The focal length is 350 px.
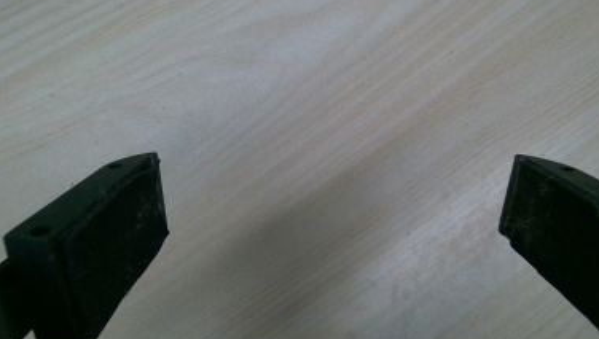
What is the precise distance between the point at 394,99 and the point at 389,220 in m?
0.05

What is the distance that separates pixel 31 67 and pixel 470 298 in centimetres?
20.5

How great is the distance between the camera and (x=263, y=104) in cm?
14.6

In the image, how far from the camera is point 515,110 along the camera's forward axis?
0.500 ft

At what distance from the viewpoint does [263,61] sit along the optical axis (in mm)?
148

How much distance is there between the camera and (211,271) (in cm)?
13.8

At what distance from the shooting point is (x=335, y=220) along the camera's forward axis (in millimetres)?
143

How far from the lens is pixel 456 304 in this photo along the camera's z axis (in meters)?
0.14

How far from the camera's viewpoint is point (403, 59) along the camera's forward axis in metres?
0.15

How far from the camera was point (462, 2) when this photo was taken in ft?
0.52

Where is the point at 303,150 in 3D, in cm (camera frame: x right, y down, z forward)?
(0.2, -0.8, 14.5)

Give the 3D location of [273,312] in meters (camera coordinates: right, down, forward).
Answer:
(-0.010, 0.057, 0.137)

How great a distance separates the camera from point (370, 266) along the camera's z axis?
14.1 cm

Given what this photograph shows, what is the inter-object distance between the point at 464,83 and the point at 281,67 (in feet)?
0.27

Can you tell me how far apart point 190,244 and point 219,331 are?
0.04 meters

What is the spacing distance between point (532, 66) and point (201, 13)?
152mm

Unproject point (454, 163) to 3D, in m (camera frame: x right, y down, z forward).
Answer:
(0.068, -0.003, 0.148)

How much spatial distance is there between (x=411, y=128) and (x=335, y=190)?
43mm
